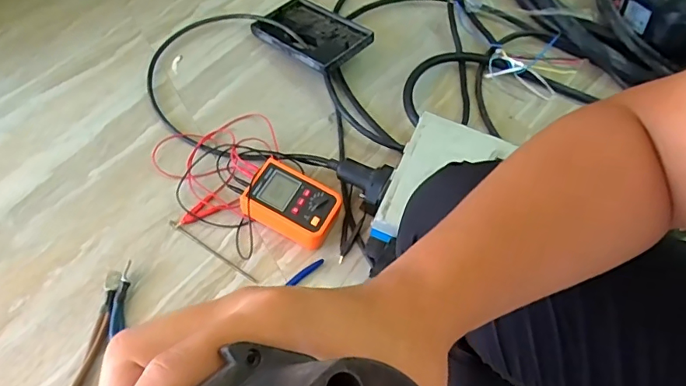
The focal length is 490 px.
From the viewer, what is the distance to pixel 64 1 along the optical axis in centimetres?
117.9

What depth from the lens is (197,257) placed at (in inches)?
34.56

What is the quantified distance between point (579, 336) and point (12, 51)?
4.167 feet

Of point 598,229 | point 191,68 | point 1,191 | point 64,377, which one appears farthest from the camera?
point 191,68

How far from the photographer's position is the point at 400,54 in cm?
118.7

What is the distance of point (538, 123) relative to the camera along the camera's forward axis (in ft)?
3.612

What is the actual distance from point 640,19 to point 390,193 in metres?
0.835

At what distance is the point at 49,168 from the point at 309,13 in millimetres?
664

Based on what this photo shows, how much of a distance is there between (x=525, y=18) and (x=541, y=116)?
292mm

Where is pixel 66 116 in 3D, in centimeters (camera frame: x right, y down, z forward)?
(-56.3, -15.6, 98.9)

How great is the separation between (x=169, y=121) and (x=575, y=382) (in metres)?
0.894

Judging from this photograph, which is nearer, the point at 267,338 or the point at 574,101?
the point at 267,338

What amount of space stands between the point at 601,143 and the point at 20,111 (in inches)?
42.82

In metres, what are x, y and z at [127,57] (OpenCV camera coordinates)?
(-0.477, -0.301, 1.077)

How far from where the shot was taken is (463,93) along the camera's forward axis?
3.665 ft

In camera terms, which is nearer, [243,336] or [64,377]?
[243,336]

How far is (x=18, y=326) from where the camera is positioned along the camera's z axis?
79.2 cm

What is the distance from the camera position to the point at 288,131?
3.321ft

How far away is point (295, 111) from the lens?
1.035 meters

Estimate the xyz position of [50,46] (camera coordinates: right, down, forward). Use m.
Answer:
(-0.691, -0.346, 1.145)

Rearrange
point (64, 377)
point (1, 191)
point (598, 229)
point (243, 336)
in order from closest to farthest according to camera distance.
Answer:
point (243, 336) < point (598, 229) < point (64, 377) < point (1, 191)

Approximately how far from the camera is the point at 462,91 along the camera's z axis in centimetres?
111.3

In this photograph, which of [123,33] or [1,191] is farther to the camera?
[123,33]
